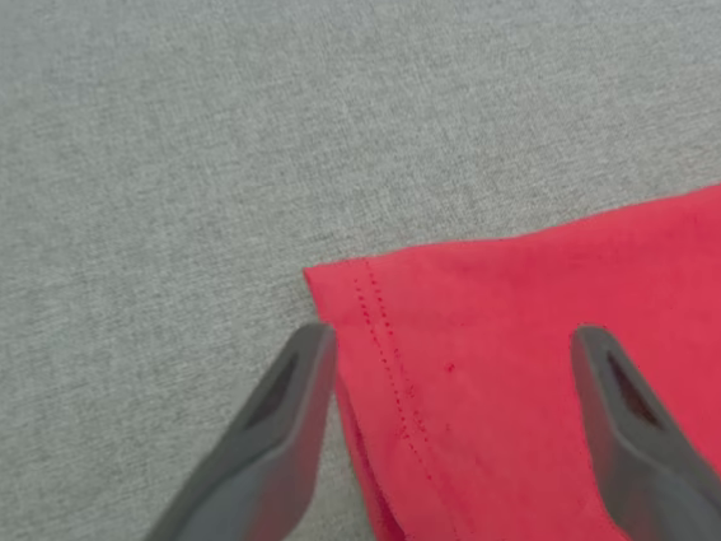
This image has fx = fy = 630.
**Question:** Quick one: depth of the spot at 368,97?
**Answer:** 20.8 cm

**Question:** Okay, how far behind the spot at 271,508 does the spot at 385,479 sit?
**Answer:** 8.2 cm

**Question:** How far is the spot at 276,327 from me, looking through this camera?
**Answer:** 17.7 cm

